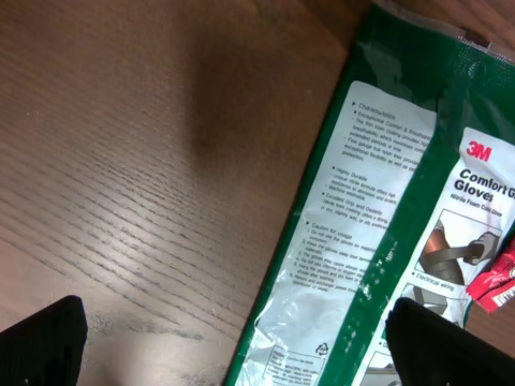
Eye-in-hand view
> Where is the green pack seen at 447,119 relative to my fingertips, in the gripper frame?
right: 117 millimeters, then up: 25 millimeters, then forward: 116 millimeters
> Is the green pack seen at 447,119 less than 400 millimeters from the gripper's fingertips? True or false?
true
